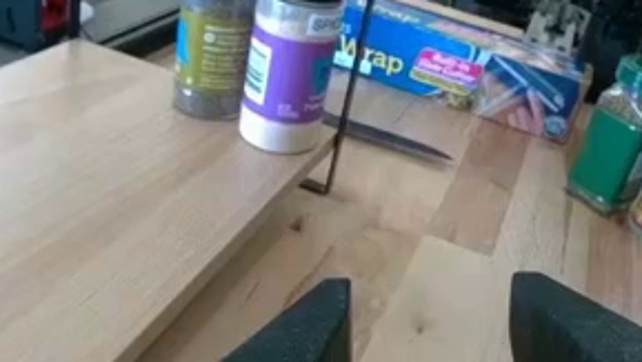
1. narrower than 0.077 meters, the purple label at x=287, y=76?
yep
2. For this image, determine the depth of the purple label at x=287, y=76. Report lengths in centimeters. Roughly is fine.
39 centimeters
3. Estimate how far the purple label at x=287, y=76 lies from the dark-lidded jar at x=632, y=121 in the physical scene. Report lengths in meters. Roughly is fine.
0.24 meters
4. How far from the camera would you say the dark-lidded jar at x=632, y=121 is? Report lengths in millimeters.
482 millimeters
